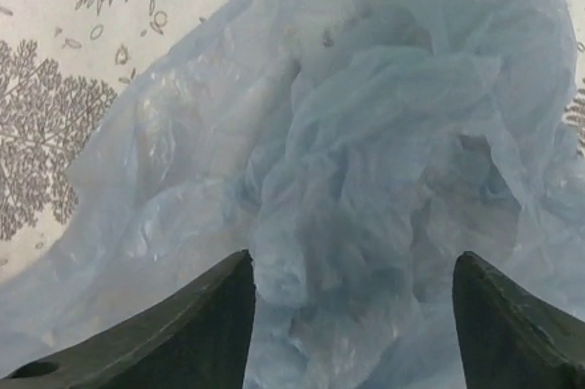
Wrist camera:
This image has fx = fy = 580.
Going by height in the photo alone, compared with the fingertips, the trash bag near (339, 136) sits higher.
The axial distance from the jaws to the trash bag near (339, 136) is 0.06m.
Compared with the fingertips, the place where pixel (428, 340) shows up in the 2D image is lower.
